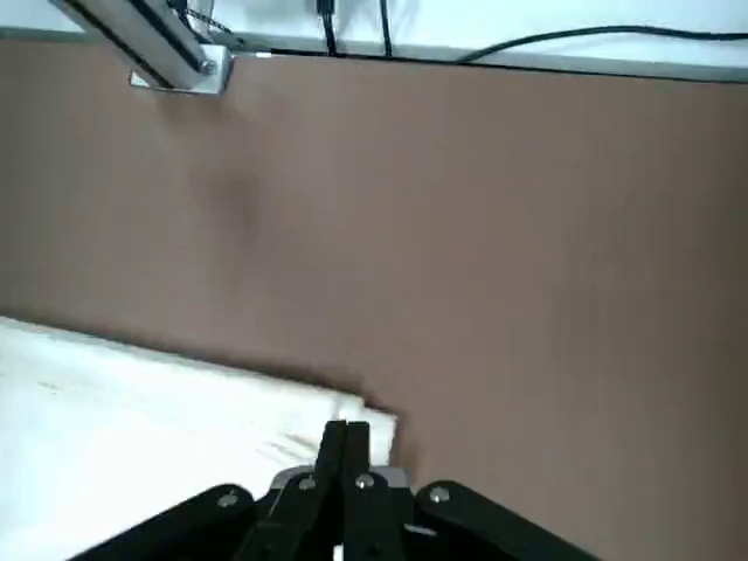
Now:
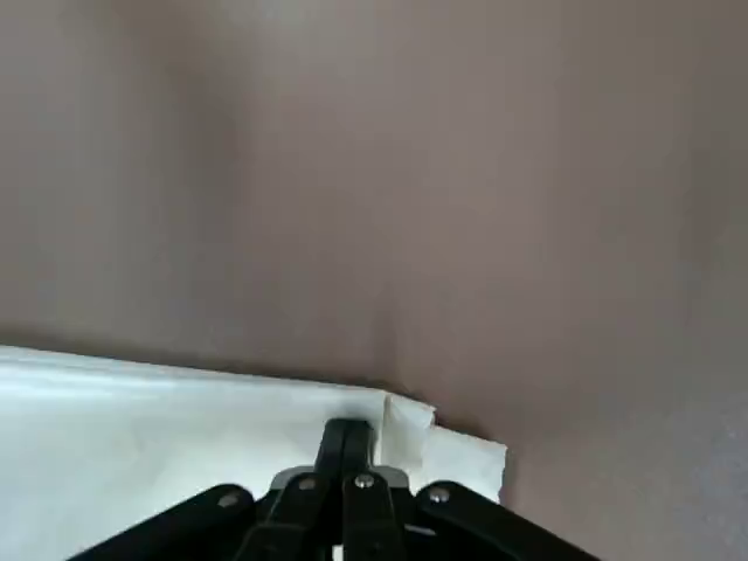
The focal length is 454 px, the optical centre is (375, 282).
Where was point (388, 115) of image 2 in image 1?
[350, 252]
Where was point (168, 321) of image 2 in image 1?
[233, 348]
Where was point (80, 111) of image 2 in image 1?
[193, 236]
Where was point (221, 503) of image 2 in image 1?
on the gripper
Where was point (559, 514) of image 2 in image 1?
[419, 453]
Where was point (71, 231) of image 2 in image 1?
[185, 298]
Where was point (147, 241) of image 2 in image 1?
[224, 306]
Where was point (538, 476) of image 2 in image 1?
[410, 434]
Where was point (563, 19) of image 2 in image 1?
[437, 211]
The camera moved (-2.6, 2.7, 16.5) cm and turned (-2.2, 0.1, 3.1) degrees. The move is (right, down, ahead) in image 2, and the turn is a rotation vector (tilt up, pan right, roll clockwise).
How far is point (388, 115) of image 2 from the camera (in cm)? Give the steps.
Same point in image 1: (350, 252)
Lens distortion: small
Corrected for the turn = (350, 252) rotated by (2.2, -0.1, -3.1) degrees = (347, 236)
Parallax in y = 236 - 115 = 121 px
Pixels from centre = 236 - 282 = -46 px
Depth = (focal length × move down - pixels from centre × move ahead) / parallax = (454 × 2.7 - (-46) × 16.5) / 121 = (1225.8 - (-759)) / 121 = 1984.8 / 121 = 16.4 cm
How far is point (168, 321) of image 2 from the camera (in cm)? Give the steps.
Same point in image 1: (233, 348)
Lens distortion: small
Corrected for the turn = (233, 348) rotated by (2.2, -0.1, -3.1) degrees = (236, 338)
Parallax in x = 236 - 168 = 68 px
Pixels from centre = 236 - 375 = -139 px
Depth = (focal length × move right - pixels from centre × move ahead) / parallax = (454 × (-2.6) - (-139) × 16.5) / 68 = (-1180.4 - (-2293.5)) / 68 = 1113.1 / 68 = 16.4 cm
